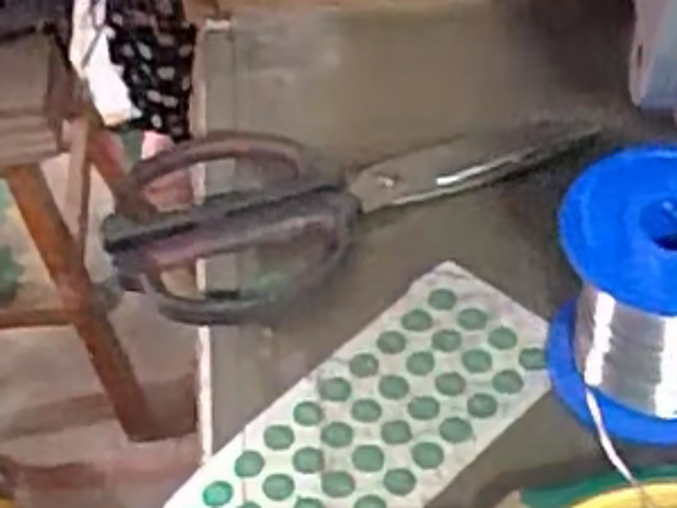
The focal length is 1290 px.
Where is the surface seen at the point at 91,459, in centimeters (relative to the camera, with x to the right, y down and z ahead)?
(-27.7, 23.0, 144.2)

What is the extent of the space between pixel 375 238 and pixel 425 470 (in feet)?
0.34

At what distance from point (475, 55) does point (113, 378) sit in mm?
1056

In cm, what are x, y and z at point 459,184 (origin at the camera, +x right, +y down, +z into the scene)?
(4.4, -2.5, 46.5)

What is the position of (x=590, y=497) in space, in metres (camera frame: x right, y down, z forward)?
(0.071, 0.068, 0.356)

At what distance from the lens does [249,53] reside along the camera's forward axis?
54.6 centimetres

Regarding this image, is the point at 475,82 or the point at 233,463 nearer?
the point at 233,463

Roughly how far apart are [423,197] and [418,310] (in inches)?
2.12

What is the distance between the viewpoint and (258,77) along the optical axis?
0.55 m

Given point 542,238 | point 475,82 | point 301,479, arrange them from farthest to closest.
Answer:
1. point 475,82
2. point 542,238
3. point 301,479

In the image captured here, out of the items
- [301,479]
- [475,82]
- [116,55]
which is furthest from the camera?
[116,55]

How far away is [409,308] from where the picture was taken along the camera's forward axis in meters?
0.42

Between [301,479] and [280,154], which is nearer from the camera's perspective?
[301,479]

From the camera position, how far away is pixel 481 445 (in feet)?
1.28

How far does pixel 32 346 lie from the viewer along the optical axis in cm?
156.6

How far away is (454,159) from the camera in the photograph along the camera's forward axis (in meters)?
0.47

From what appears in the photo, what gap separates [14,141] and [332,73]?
61.0cm

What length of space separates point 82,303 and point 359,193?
0.90m

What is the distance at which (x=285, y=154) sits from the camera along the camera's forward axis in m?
0.47

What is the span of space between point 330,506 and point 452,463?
0.04 m

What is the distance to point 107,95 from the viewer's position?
152.3 centimetres

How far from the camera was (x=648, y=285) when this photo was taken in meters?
0.36
